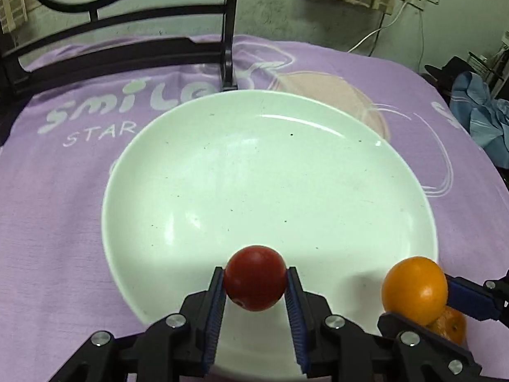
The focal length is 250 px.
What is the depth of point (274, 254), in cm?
11.5
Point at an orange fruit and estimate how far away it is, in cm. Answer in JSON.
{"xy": [415, 287], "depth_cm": 9.8}
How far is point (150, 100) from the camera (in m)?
0.25
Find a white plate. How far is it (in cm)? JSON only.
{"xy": [230, 171], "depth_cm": 21.0}
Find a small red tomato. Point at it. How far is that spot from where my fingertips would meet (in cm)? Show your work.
Where the fingertips would meet: pixel (253, 275), depth ~ 13.1 cm
Small red tomato: pixel (255, 274), depth ~ 10.6 cm
Ahead = object depth - fingertip depth = 10.6 - 13.1 = -2.5 cm
Right of the fingertips ~ 0.1 cm
Down from the fingertips ~ -0.7 cm
Straight-line distance = sqrt(ahead**2 + right**2 + down**2) = sqrt((-2.5)**2 + 0.1**2 + (-0.7)**2) = 2.6 cm
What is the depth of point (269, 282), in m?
0.11
